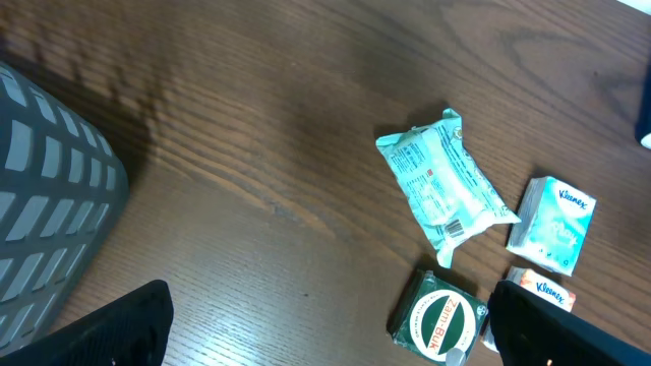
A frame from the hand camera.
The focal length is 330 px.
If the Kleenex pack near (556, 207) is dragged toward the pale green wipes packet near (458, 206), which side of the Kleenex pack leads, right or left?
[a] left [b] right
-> a
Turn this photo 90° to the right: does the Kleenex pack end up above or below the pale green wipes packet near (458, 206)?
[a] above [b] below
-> b
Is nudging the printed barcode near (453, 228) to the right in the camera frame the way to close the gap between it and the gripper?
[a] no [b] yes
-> a
